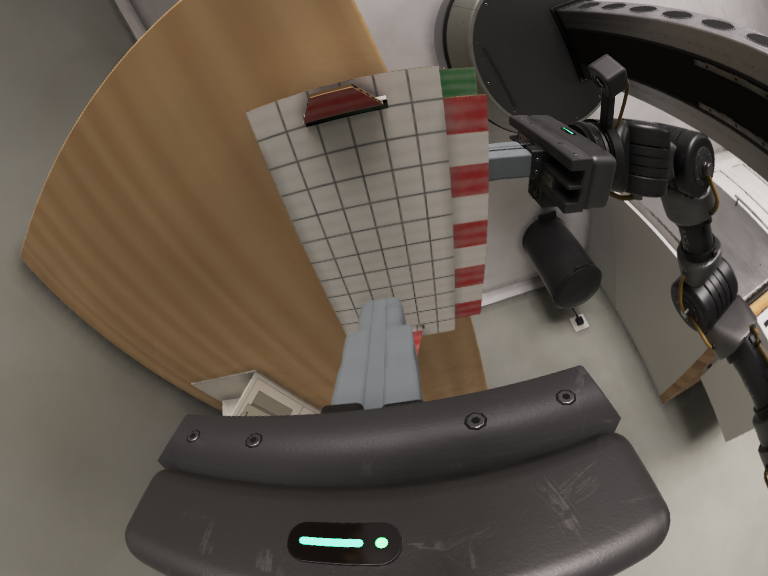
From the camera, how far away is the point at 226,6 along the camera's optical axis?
11.2cm

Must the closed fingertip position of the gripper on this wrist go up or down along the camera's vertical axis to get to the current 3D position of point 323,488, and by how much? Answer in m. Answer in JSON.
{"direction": "down", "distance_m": 0.024}

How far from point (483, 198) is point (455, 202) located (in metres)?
0.015

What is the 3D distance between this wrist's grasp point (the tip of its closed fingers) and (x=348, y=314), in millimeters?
58

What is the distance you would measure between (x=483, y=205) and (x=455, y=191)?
19 millimetres

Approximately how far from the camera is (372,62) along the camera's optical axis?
159 millimetres

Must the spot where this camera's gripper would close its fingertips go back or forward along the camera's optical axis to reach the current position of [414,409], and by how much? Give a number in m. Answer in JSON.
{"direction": "back", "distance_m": 0.091}

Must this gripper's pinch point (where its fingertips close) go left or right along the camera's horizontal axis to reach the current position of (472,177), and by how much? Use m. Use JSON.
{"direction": "right", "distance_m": 0.043}

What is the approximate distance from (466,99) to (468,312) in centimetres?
14.8

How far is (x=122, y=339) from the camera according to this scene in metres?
0.373

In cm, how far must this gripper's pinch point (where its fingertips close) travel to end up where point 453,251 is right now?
5.6

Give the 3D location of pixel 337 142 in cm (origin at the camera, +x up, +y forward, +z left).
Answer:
(6.4, 11.8, 2.0)

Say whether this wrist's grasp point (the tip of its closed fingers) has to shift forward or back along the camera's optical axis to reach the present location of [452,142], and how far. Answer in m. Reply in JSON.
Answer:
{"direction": "back", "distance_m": 0.031}

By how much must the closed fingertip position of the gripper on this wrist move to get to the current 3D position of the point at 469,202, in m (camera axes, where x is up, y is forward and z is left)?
(0.059, -0.007, -0.044)

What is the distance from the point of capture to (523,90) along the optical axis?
600 mm

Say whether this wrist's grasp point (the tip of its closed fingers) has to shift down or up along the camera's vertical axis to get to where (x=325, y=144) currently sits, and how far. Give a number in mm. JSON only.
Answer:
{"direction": "up", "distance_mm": 77}

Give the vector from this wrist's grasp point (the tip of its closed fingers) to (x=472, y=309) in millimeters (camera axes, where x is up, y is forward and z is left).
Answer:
(-1, 58, -65)

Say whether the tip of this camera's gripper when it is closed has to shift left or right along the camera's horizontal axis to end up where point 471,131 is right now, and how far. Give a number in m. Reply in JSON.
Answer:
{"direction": "right", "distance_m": 0.039}

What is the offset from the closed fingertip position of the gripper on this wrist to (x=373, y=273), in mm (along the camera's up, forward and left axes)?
(23, 25, 6)

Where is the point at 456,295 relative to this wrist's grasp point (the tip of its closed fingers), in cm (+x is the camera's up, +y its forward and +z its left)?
(0.9, 4.5, -4.9)
